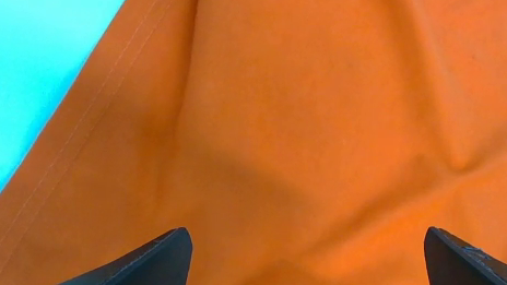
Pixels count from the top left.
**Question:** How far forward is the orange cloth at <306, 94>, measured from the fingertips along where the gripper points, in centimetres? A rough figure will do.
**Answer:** 11

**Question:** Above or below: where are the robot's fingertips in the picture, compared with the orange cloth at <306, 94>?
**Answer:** below

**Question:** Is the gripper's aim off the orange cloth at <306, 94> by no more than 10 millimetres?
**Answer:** no

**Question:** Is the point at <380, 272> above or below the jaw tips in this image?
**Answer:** below

